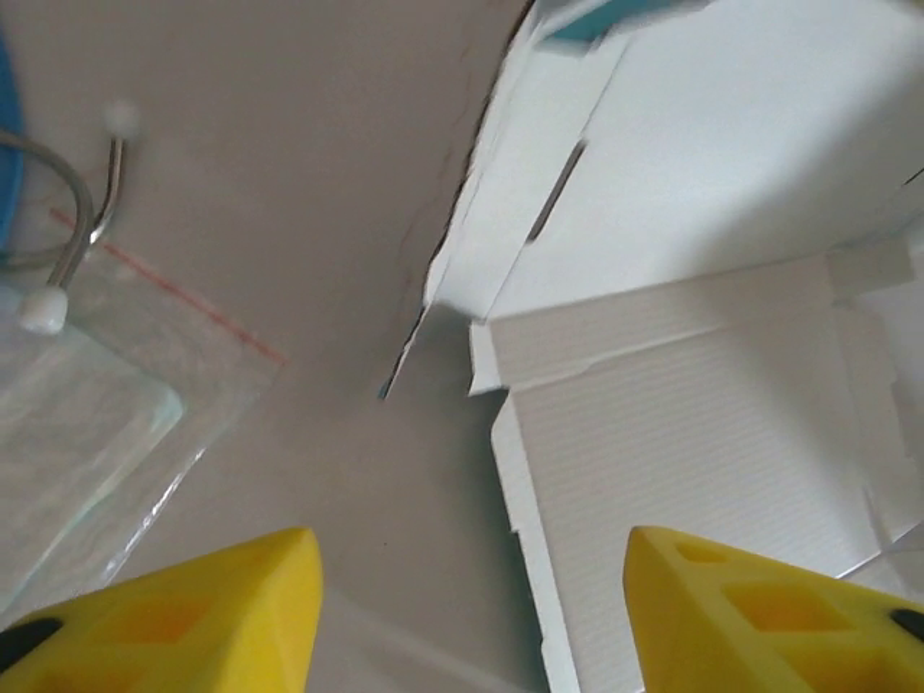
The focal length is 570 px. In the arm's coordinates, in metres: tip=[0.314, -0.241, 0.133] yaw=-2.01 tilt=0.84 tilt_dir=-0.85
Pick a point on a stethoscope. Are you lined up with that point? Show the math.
Stethoscope: pixel (44, 309)
Where the gripper would land if lowered straight down: (341, 541)
Offset right in the image ≈ -0.092 m
Offset up in the image ≈ 0.065 m
Image right, in the arm's axes = (cos(yaw), sin(yaw)) = (cos(-2.01), sin(-2.01)) = (-0.425, -0.905)
Image up, in the arm's axes = (-sin(yaw), cos(yaw)) = (0.905, -0.425)
Move = offset right * image right + offset up * image up = -0.092 * (-0.425, -0.905) + 0.065 * (0.905, -0.425) = (0.098, 0.056) m
Goal = tip + move = (0.314, -0.241) + (0.098, 0.056) = (0.412, -0.185) m
Length of the move = sqrt(0.098^2 + 0.056^2) = 0.113 m
Lined up (within 0.02 m)? 0.113 >= 0.02, so no
